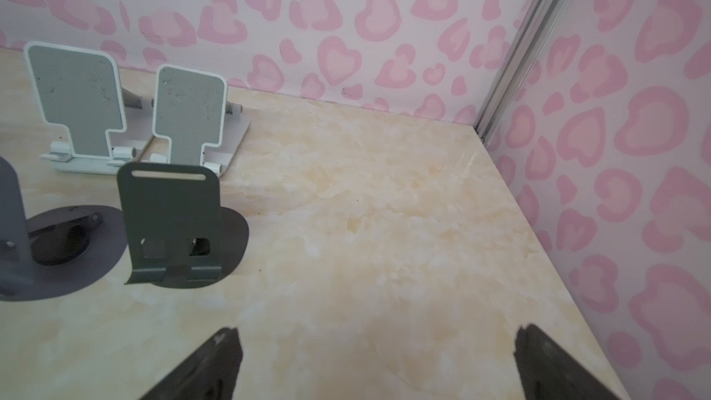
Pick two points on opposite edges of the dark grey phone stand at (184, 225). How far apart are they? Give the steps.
Real size ≈ 9.7 cm
Opposite edges: (125, 225), (247, 225)
Size in the image = 247 − 125 = 122 px
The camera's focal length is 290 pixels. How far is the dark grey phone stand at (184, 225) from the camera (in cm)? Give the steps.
Distance = focal length × real size / size in the image = 290 × 9.7 / 122 = 23.1 cm
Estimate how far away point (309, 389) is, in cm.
20.4
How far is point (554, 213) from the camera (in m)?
0.420
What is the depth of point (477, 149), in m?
0.490
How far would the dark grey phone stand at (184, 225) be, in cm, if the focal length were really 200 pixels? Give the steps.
Distance = focal length × real size / size in the image = 200 × 9.7 / 122 = 15.9 cm
